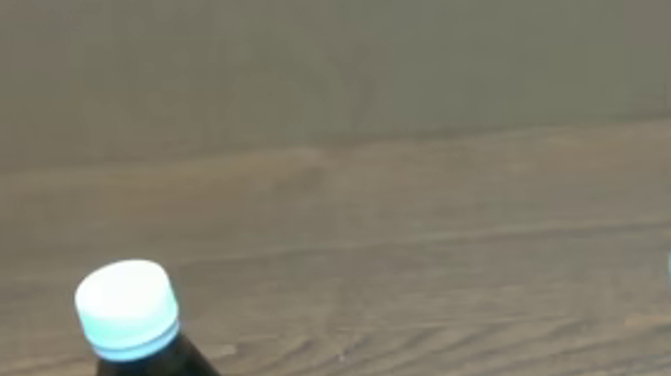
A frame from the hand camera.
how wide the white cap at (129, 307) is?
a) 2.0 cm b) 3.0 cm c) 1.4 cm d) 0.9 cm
b

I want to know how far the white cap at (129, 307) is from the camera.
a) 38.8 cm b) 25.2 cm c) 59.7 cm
b

